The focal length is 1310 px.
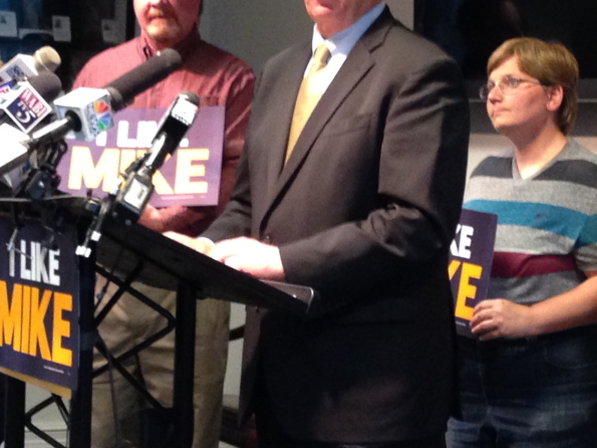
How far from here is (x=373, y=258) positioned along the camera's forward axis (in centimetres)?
210

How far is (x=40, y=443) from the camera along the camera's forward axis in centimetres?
561

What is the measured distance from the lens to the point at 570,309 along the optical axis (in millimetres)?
2931

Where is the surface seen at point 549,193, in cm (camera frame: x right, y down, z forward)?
(59, -7, 306)

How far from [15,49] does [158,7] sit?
2.28 meters

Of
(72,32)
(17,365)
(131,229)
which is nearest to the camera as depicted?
(131,229)

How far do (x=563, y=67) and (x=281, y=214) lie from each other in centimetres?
117

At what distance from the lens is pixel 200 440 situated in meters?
4.00

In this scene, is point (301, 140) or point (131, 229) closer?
point (131, 229)

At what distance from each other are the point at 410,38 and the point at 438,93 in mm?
141

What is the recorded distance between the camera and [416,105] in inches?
85.8

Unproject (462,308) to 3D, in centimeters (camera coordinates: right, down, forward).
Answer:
(37, 19, 298)

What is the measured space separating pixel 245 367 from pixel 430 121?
551 millimetres

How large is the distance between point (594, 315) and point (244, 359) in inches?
38.4

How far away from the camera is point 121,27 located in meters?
5.95

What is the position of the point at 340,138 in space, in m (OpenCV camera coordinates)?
(0.07, -0.14, 2.21)

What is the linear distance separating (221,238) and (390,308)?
0.40m

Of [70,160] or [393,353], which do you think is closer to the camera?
[393,353]

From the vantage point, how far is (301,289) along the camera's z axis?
2018 mm

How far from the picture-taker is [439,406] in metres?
2.24

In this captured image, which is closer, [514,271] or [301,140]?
[301,140]

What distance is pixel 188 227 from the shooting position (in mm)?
3608

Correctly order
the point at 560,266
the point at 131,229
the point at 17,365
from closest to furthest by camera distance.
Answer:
the point at 131,229 → the point at 17,365 → the point at 560,266
